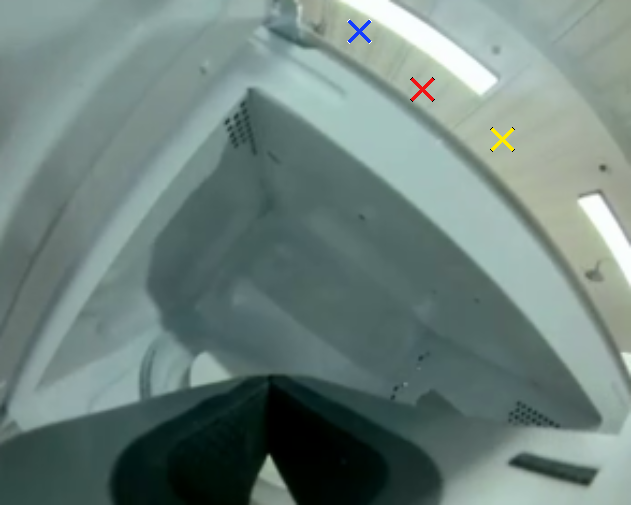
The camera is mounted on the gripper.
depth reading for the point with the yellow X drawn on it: 2.18 m
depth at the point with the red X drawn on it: 2.32 m
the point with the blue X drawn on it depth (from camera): 2.13 m
